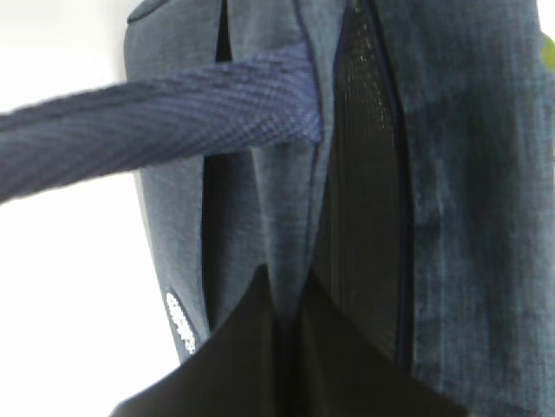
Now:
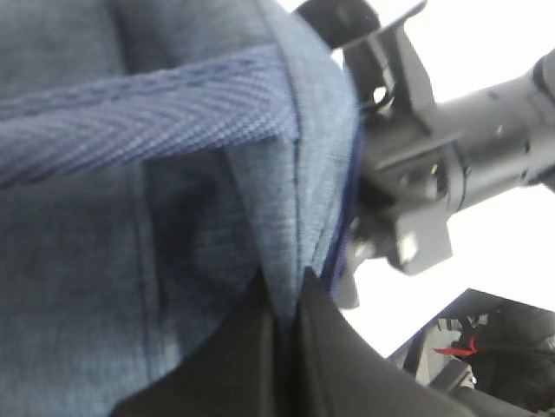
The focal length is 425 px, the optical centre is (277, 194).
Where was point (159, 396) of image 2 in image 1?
on the gripper
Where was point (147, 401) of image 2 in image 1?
on the gripper
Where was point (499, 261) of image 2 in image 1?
out of view
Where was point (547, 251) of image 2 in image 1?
out of view
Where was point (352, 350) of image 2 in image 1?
on the gripper
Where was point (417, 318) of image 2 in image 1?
out of view
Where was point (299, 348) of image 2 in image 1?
on the gripper
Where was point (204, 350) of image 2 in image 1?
on the gripper
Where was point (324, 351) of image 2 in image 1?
on the gripper
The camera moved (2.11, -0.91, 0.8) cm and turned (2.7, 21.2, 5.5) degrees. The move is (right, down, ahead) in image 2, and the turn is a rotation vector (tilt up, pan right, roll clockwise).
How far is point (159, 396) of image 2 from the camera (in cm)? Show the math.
Same point in image 1: it moves with the camera, so can't triangulate
Estimated depth ≈ 5.9 cm
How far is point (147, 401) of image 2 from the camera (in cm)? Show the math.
Same point in image 1: it moves with the camera, so can't triangulate
Estimated depth ≈ 5.8 cm
